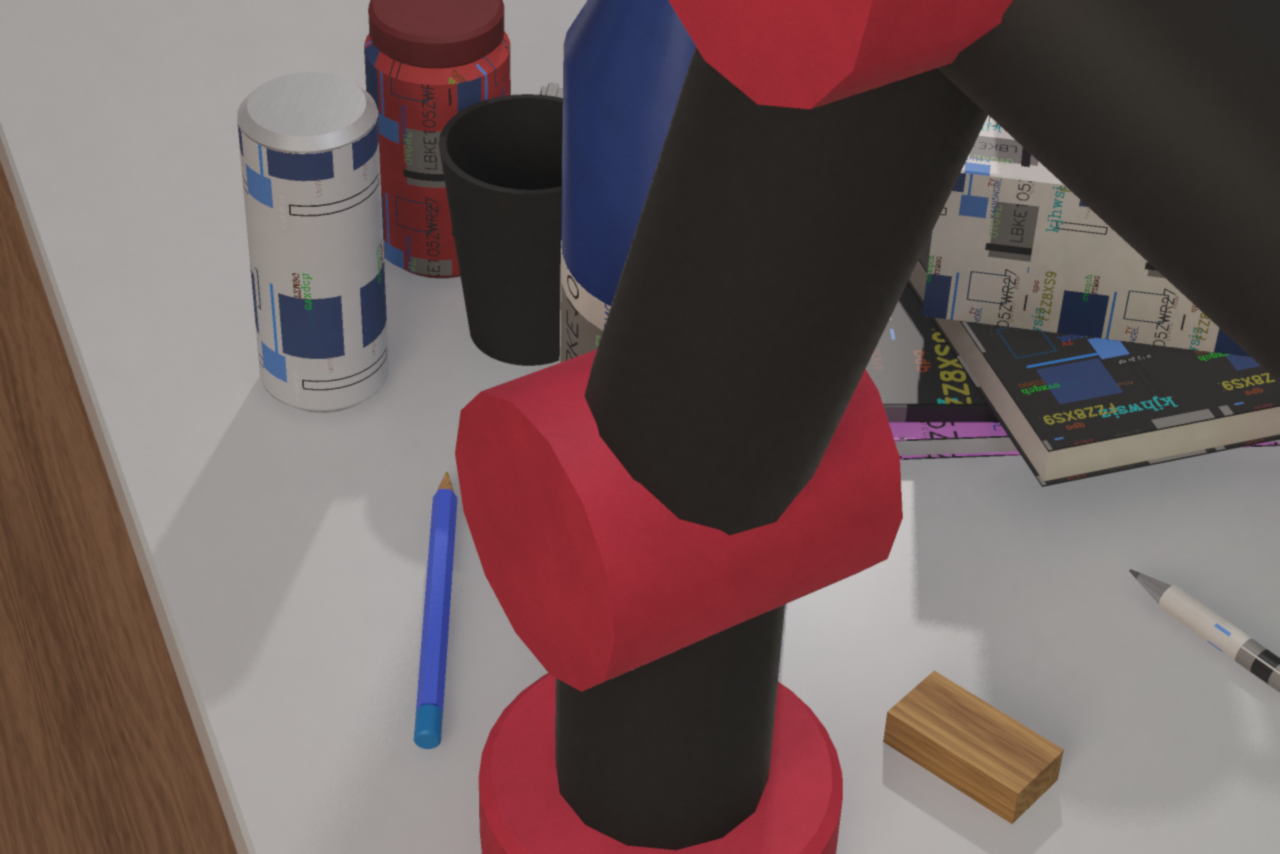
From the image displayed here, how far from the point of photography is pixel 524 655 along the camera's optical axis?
0.908m

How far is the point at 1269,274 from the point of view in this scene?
519 mm

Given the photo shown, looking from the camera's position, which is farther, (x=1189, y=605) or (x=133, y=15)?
(x=133, y=15)

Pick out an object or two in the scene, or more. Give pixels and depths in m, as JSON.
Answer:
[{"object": "block", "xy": [973, 746], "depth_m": 0.858}, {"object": "pencil", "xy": [436, 618], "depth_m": 0.908}]

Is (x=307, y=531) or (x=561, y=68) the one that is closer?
(x=307, y=531)

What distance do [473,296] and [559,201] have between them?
0.070 metres

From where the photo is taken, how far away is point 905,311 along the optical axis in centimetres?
104.0

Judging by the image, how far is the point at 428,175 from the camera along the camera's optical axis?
1.040m

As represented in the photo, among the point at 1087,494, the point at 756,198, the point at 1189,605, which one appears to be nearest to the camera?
the point at 756,198

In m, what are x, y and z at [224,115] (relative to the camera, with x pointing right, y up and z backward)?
(-0.197, 0.148, -1.176)

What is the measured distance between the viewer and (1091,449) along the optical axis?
95.5 cm

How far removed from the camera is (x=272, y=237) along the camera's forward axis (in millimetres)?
953

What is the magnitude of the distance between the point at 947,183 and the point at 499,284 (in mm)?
436

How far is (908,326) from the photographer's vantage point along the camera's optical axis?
3.388 feet

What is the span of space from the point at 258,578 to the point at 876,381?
261mm

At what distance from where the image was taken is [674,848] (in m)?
0.793

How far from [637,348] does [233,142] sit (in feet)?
1.815

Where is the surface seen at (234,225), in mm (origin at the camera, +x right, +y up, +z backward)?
(-181, 90, -1108)
